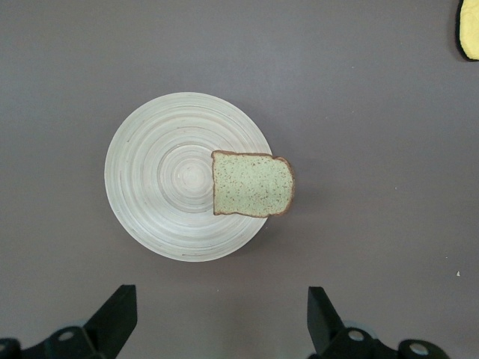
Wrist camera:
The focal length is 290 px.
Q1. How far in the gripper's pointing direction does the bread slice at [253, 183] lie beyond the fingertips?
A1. 32.9 centimetres

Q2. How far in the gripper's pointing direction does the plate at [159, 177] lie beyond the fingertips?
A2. 37.0 centimetres

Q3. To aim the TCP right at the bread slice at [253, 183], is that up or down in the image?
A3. up

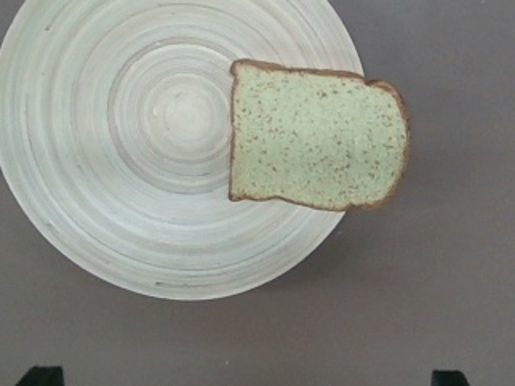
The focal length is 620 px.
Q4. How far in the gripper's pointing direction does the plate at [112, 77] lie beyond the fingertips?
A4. 35.2 centimetres

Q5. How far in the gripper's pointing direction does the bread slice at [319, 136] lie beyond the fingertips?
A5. 32.3 centimetres

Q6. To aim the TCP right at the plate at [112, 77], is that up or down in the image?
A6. up

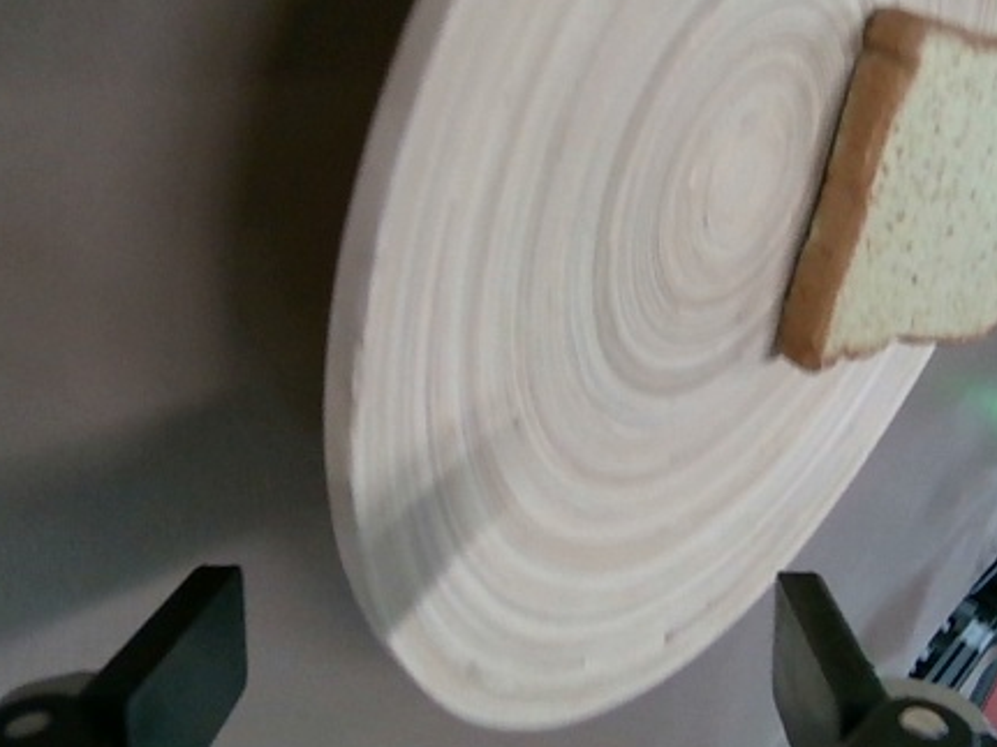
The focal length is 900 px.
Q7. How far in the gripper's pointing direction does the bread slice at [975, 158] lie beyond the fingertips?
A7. 13.1 centimetres

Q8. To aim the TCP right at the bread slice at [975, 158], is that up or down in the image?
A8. up

